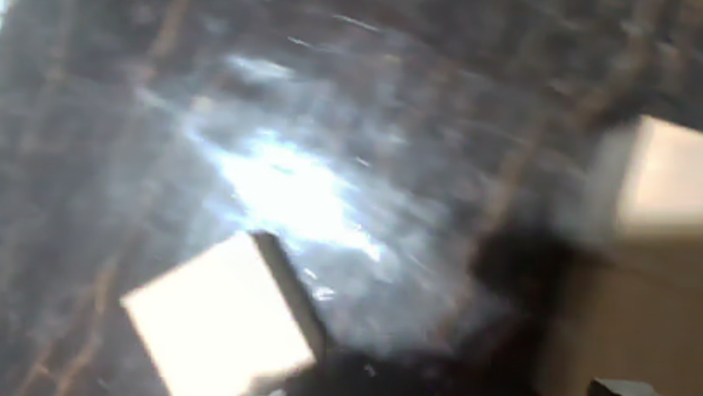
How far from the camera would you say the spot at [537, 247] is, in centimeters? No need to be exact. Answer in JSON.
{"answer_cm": 31}
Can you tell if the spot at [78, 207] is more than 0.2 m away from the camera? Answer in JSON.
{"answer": true}
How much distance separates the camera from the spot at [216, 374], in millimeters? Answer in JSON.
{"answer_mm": 264}
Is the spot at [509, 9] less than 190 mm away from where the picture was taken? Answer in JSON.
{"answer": false}
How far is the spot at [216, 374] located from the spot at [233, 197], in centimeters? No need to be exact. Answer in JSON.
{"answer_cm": 8}
